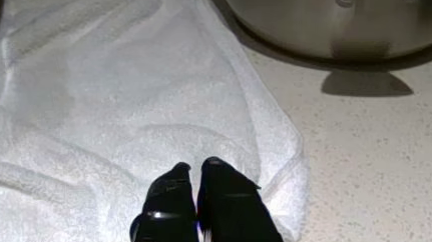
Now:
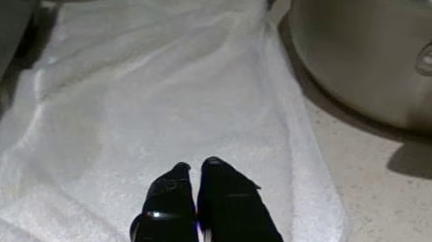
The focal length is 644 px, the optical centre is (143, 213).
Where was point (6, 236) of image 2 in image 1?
[12, 175]
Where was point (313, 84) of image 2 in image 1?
[245, 32]
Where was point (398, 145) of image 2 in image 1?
[326, 73]
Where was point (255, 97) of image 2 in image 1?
[200, 46]
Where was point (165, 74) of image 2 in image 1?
[117, 35]
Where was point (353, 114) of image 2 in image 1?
[285, 53]
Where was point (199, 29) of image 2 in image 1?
out of view
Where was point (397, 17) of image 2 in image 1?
out of view
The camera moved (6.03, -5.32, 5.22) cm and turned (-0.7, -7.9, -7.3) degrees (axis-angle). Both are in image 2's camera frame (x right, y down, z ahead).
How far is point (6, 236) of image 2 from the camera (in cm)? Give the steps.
Same point in image 1: (12, 175)
Lens distortion: small
Without the rotation = (12, 175) rotated by (0.7, 7.9, 7.3) degrees = (108, 157)
Shift in x = 108 - 6 = 102 px
Pixels from centre = 108 - 143 = -35 px
Depth = (focal length * move right - pixels from centre * move ahead) / shift = (644 * 6.03 - (-35) * 5.22) / 102 = (3883.32 - (-182.7)) / 102 = 4066.02 / 102 = 39.9 cm
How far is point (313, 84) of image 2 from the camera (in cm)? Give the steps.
Same point in image 1: (245, 32)
Lens distortion: small
Without the rotation = (245, 32) rotated by (0.7, 7.9, 7.3) degrees = (363, 38)
Shift in x = 363 - 313 = 50 px
Pixels from centre = 363 - 143 = 220 px
Depth = (focal length * move right - pixels from centre * move ahead) / shift = (644 * 6.03 - 220 * 5.22) / 50 = (3883.32 - 1148.4) / 50 = 2734.92 / 50 = 54.7 cm
